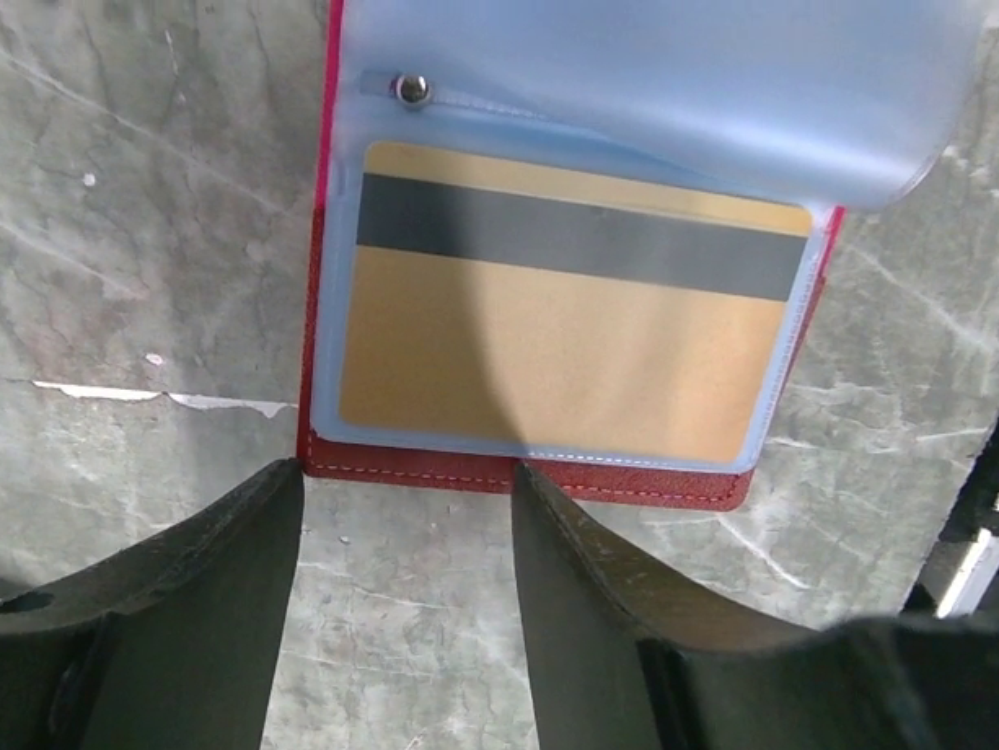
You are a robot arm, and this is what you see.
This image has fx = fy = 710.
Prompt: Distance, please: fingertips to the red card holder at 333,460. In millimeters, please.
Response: 16 mm

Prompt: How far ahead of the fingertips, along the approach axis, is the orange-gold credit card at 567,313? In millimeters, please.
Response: 17 mm

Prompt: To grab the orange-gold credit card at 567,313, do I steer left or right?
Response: right

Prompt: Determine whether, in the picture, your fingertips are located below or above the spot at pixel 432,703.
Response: above

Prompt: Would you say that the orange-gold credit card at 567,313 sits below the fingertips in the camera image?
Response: no

